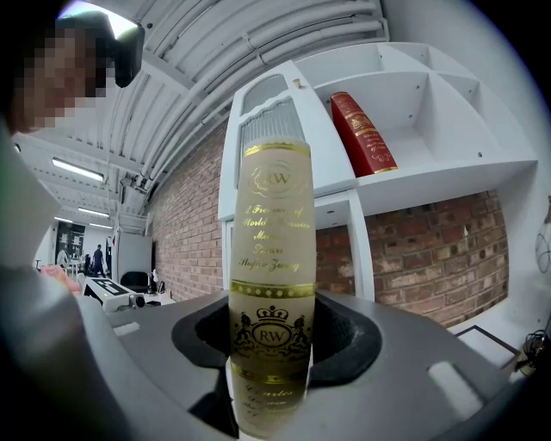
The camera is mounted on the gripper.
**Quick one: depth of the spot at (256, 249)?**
7.4 cm

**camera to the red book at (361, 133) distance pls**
20.3 cm

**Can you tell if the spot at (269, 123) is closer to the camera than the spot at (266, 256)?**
No

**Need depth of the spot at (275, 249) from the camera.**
7.3 cm

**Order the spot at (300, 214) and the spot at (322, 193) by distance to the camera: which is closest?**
The spot at (300, 214)

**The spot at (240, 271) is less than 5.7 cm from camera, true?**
No

